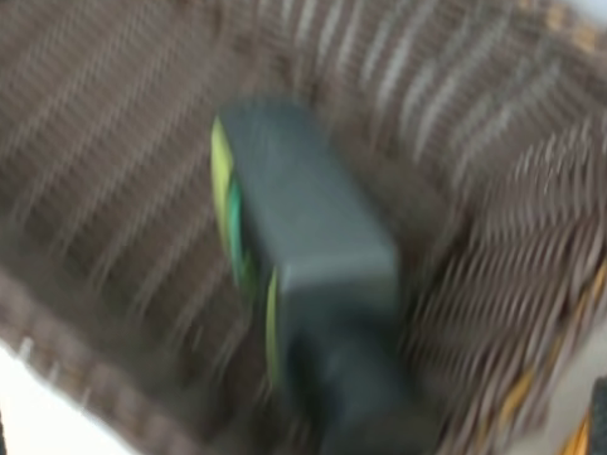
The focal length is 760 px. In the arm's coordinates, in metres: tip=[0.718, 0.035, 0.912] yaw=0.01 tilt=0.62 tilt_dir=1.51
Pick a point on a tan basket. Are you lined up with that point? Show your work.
Tan basket: pixel (54, 62)
Spot straight below the gripper: (256, 412)
Error right in the picture ≈ -0.093 m
Error up in the picture ≈ 0.160 m
Picture right, in the arm's axes = (cos(yaw), sin(yaw)) = (cos(0.01), sin(0.01)) = (1.000, 0.010)
Picture up, in the arm's axes = (-sin(yaw), cos(yaw)) = (-0.010, 1.000)
Move = error right × picture right + error up × picture up = -0.093 × (1.000, 0.010) + 0.160 × (-0.010, 1.000) = (-0.095, 0.159) m
Goal = tip + move = (0.718, 0.035) + (-0.095, 0.159) = (0.623, 0.194) m
Distance to move = √((-0.095)² + 0.159²) = 0.185 m
Lined up (within 0.02 m)? 0.185 ≥ 0.02, so no
